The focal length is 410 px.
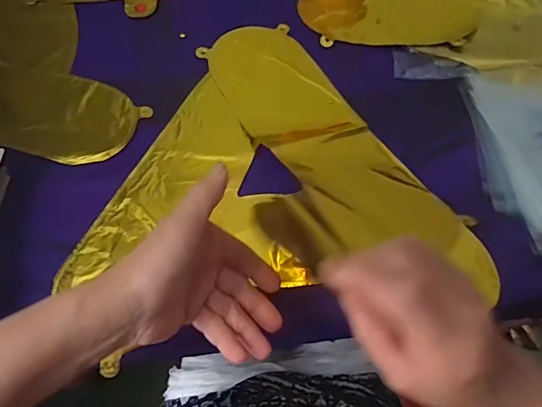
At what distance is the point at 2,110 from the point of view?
1.432 ft

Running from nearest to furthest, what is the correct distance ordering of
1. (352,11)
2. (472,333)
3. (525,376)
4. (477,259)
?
(472,333) → (525,376) → (477,259) → (352,11)

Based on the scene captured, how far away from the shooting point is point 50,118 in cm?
43.8

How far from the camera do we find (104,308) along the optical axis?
244 millimetres

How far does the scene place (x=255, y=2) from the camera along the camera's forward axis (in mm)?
541

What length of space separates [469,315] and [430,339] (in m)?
0.027

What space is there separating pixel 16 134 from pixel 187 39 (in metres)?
0.224

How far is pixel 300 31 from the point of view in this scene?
52.4cm

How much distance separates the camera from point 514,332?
1105 mm

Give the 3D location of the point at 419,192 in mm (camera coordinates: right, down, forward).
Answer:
(148, -11, 417)

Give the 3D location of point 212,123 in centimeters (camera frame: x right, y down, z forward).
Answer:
(-6.5, -8.8, 45.6)

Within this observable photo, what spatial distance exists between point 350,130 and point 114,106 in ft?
0.866

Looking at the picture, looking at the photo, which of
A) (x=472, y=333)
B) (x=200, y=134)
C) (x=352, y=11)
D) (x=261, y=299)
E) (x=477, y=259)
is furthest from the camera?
(x=352, y=11)

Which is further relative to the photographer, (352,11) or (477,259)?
(352,11)

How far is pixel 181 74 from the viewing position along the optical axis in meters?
0.483

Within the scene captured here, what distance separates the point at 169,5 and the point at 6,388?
470mm

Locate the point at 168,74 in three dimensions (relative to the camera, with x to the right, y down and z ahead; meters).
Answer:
(-0.121, -0.150, 0.481)

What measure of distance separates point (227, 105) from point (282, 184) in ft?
0.401

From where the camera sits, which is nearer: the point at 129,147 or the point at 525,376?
the point at 525,376

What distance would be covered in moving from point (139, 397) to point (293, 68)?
105.5 centimetres

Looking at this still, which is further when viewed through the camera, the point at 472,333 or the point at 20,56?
the point at 20,56

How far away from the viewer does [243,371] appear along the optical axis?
1.771ft

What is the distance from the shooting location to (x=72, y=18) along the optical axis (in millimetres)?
506
